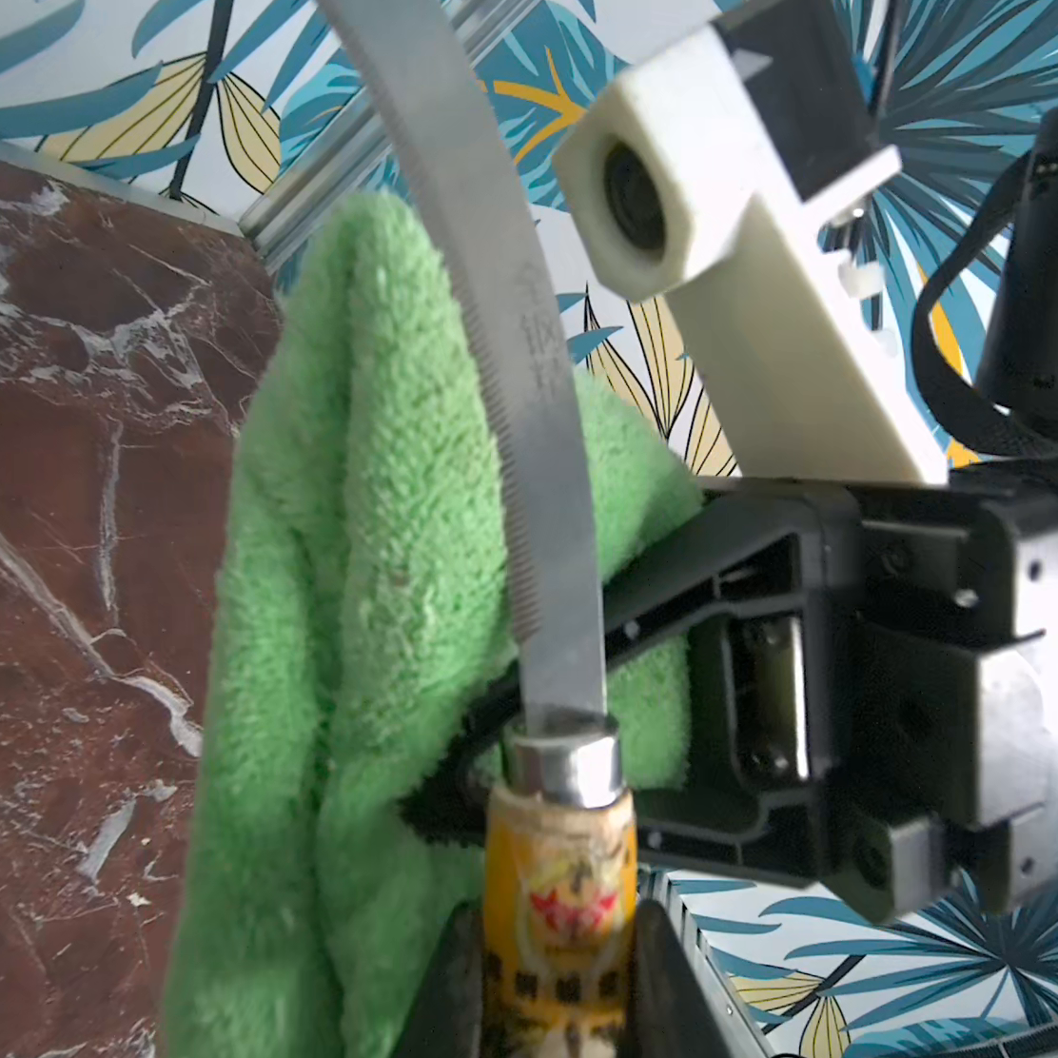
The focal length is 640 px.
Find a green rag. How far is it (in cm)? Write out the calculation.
Location: (410, 544)
Edge pixels: (213, 656), (481, 690)
Size in pixels = √((481 − 213)² + (690 − 656)²) = 270 px
True size ≈ 3.7 cm
Depth = focal length × true size ÷ size in pixels = 640 × 3.7 ÷ 270 = 8.8 cm
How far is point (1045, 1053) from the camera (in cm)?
61.1
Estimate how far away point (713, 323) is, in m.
0.129
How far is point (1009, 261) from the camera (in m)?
0.157
